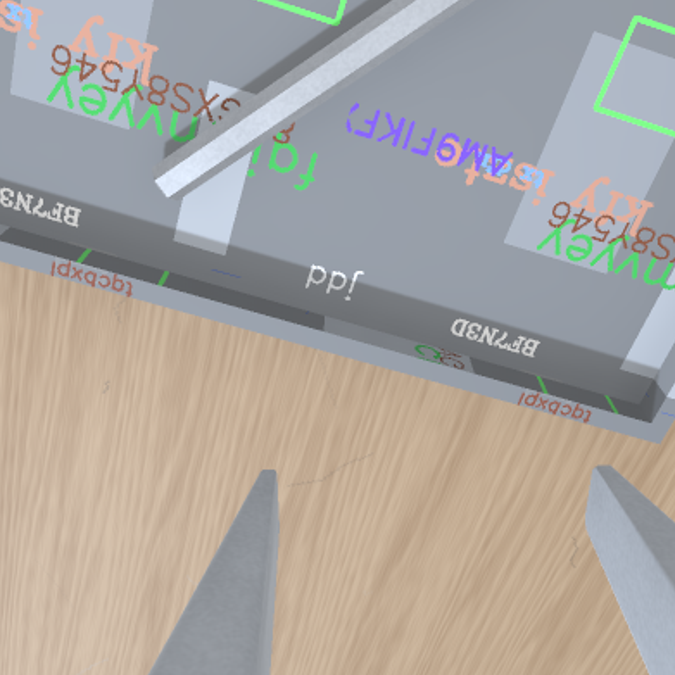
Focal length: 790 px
What's the camera depth reading for the spot at (171, 594)?
226 mm
Tell me if the tray at (413, 194) is nearer to the camera than 80 mm. Reply YES or NO.
NO
Estimate depth: the spot at (622, 246).
174 mm
How far does the camera sit from the spot at (351, 85)?
159 mm
